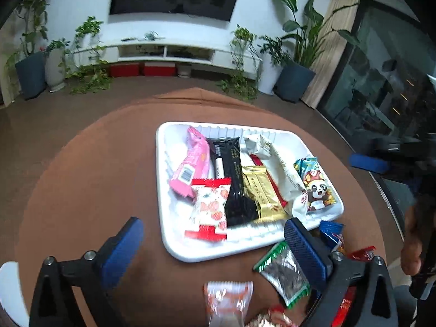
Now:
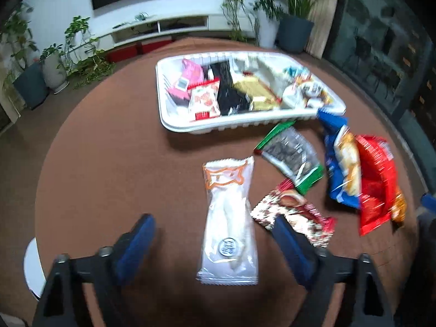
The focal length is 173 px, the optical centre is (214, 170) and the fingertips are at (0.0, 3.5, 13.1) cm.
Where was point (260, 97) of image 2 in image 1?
[267, 204]
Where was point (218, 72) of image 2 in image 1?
[227, 164]
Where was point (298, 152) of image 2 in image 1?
[293, 274]
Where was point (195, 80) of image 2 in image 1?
[201, 170]
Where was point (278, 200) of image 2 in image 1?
[268, 318]
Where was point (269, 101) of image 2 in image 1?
[275, 207]
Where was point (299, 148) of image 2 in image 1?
[294, 269]
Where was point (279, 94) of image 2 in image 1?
[286, 197]
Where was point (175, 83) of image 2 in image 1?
[179, 172]
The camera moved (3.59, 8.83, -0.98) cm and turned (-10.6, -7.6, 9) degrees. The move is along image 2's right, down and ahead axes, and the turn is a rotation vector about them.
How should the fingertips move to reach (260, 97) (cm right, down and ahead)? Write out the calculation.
In image 1: (267, 204)
Lens distortion: too large to triangulate
Estimated depth: about 20.7 cm
Right of the camera: about 6.1 cm
Down from the camera: about -9.6 cm
Offset = (right, down, depth) - fingertips = (6.1, -9.6, 20.7) - (0.0, 3.5, 13.1) = (6.1, -13.1, 7.6) cm
Between the fingers? no
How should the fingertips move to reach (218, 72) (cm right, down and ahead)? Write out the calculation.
In image 1: (227, 164)
Lens distortion: too large to triangulate
Estimated depth: about 22.2 cm
Right of the camera: about 0.6 cm
Down from the camera: about -14.2 cm
Offset = (right, down, depth) - fingertips = (0.6, -14.2, 22.2) - (0.0, 3.5, 13.1) = (0.6, -17.7, 9.1) cm
Between the fingers? no
